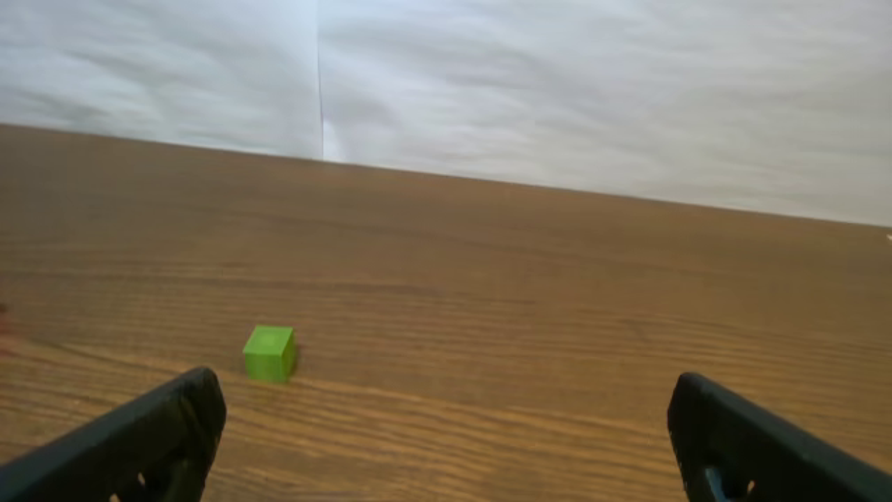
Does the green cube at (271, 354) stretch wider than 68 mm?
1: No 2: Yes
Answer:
1
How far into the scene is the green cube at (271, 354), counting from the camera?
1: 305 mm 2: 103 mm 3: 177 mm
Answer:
1
